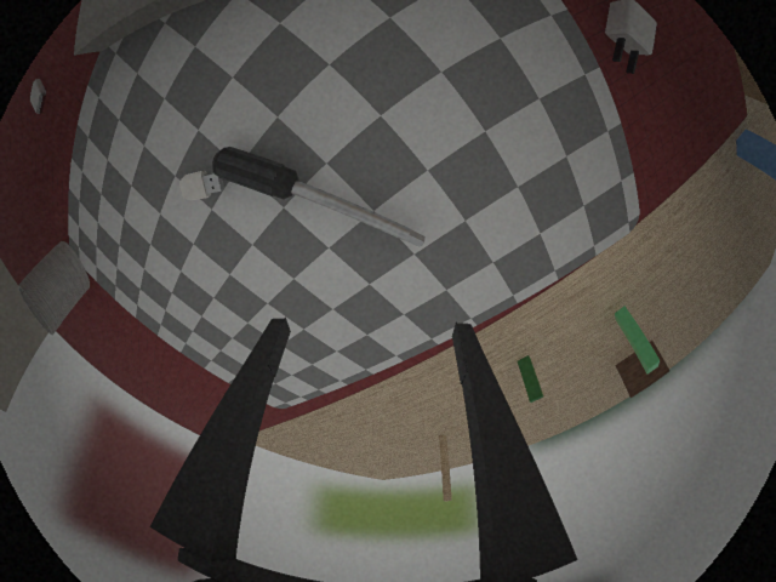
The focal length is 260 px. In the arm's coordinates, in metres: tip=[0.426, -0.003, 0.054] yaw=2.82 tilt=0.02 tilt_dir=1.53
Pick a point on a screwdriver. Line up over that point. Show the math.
Screwdriver: at (287, 184)
Where the gripper would land: (375, 264)
Gap right in the image ≈ -0.043 m
Gap up in the image ≈ 0.060 m
Image right, in the arm's axes = (cos(yaw), sin(yaw)) = (cos(2.82), sin(2.82)) = (-0.949, 0.316)
Image up, in the arm's axes = (-sin(yaw), cos(yaw)) = (-0.316, -0.949)
Move = gap right × image right + gap up × image up = -0.043 × (-0.949, 0.316) + 0.060 × (-0.316, -0.949) = (0.022, -0.071) m
New position = tip + move = (0.426, -0.003) + (0.022, -0.071) = (0.448, -0.074) m
Length of the move = √(0.022² + (-0.071)²) = 0.074 m
Lined up before the move (within 0.02 m)? 0.074 ≥ 0.02, so no
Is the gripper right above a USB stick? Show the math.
USB stick: at (200, 184)
Where the gripper would land: (375, 264)
Gap right in the image ≈ -0.107 m
Gap up in the image ≈ 0.065 m
Image right, in the arm's axes = (cos(yaw), sin(yaw)) = (cos(2.82), sin(2.82)) = (-0.949, 0.316)
Image up, in the arm's axes = (-sin(yaw), cos(yaw)) = (-0.316, -0.949)
Move = gap right × image right + gap up × image up = -0.107 × (-0.949, 0.316) + 0.065 × (-0.316, -0.949) = (0.081, -0.095) m
New position = tip + move = (0.426, -0.003) + (0.081, -0.095) = (0.507, -0.098) m
Length of the move = √(0.081² + (-0.095)²) = 0.125 m
Lined up (within 0.02 m)? 0.125 ≥ 0.02, so no
